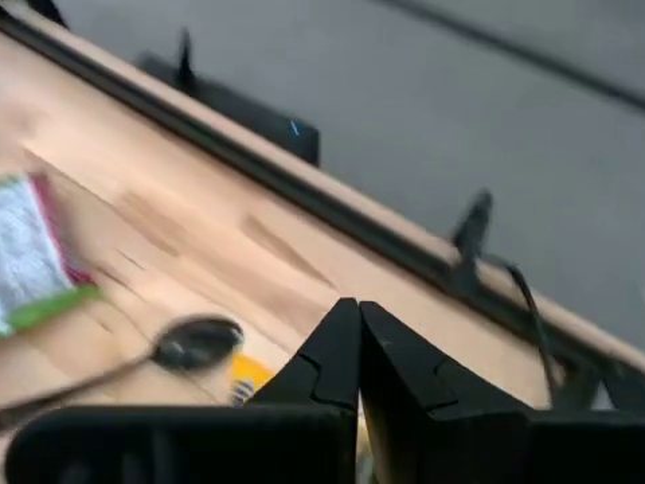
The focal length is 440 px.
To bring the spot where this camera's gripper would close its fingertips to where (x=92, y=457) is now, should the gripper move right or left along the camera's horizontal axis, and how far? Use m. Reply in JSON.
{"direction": "left", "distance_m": 0.028}

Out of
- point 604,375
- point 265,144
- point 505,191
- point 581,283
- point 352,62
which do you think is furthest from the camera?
point 352,62

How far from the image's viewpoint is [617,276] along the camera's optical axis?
1312 mm

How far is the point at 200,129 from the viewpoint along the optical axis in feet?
1.417

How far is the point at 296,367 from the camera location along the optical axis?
0.228 feet

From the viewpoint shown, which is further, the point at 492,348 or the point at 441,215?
the point at 441,215

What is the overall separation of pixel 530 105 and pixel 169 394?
165.8 cm

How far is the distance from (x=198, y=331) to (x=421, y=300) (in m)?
0.187

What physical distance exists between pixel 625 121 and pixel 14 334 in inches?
74.07

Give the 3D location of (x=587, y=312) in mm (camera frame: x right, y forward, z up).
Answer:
(768, 1262, -204)

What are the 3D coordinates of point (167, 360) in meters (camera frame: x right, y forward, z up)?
(-0.119, 0.333, -0.091)

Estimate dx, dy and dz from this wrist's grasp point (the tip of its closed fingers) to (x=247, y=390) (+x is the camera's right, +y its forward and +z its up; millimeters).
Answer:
(-61, 190, -83)

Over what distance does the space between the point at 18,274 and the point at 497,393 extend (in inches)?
14.79

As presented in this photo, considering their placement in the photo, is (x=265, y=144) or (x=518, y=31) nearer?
(x=265, y=144)

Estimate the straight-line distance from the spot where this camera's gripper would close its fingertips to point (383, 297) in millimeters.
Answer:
271

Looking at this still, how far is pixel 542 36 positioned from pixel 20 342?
6.612 ft

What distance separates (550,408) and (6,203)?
46.8 cm

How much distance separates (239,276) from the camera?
38.2cm

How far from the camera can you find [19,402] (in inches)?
13.08

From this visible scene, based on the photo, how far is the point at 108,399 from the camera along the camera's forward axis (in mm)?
336

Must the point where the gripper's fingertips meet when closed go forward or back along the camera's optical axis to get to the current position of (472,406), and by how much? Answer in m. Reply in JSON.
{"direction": "back", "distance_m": 0.052}

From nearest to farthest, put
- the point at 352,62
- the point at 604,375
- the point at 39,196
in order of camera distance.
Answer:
the point at 604,375 → the point at 39,196 → the point at 352,62

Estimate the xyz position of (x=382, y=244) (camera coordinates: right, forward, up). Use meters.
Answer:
(0.053, 0.387, -0.002)

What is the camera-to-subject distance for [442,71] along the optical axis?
5.479ft

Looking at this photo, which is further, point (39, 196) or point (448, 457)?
point (39, 196)

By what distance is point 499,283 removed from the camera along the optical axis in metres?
0.364

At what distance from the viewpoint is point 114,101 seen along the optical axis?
0.465 meters
